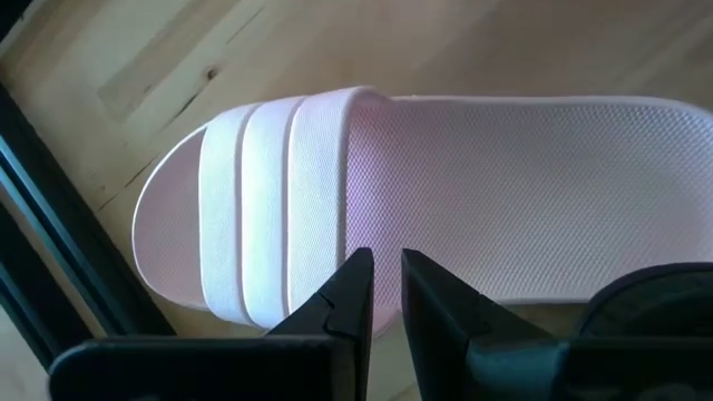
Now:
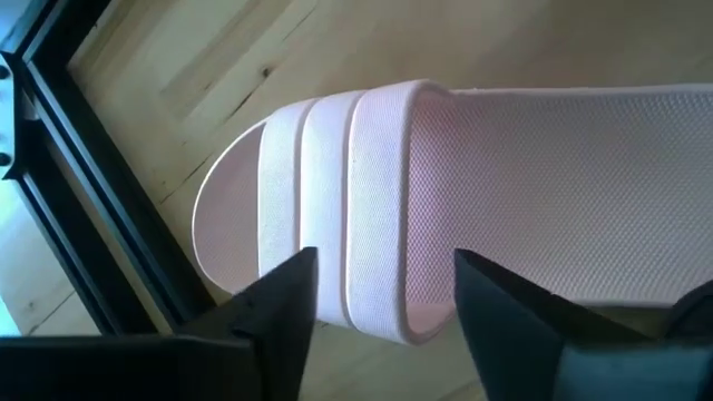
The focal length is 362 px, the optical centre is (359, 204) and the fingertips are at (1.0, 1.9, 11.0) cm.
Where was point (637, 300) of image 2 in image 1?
[561, 296]
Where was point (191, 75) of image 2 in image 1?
[130, 75]
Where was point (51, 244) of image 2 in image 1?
out of view
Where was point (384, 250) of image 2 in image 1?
[324, 255]
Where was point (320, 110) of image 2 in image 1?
[260, 117]
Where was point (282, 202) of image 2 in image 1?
[223, 208]
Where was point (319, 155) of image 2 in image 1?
[259, 161]
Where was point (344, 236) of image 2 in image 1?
[285, 242]
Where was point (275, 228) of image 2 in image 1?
[217, 235]
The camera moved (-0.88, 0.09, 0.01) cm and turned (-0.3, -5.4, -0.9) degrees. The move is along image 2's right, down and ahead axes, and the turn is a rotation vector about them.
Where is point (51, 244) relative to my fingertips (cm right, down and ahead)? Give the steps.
In image 1: out of view, so can't triangulate
Depth ≈ 24.9 cm
Right of the camera ≈ -21.5 cm
Down from the camera ≈ 2.8 cm
Offset = (right, down, depth) − fingertips = (-21.5, 2.8, 24.9) − (1.0, 1.9, 11.0) = (-22.5, 0.9, 13.9) cm
Between the fingers? no
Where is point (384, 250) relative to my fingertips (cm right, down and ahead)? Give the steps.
In image 1: (324, 255)
Lens distortion: small
Without the rotation = (324, 255) rotated by (0.3, 5.4, 0.9) degrees = (357, 253)
Parallax in x = 357 − 384 = -27 px
Pixels from centre = 357 − 359 = -2 px
Depth = (focal length × move right − pixels from centre × move ahead) / parallax = (362 × (-0.88) − (-2) × 0.01) / (-27) = (-318.56 − (-0.02)) / (-27) = -318.54 / (-27) = 11.8 cm
Right of the camera = (x − centre x) × depth / focal length = (384 − 359) × 11.8 / 362 = 0.8 cm
Down from the camera = (y − centre y) × depth / focal length = (250 − 204) × 11.8 / 362 = 1.5 cm
Offset = (right, down, depth) − fingertips = (0.8, 1.5, 11.8) − (1.0, 1.9, 11.0) = (-0.2, -0.4, 0.8) cm
Between the fingers? maybe
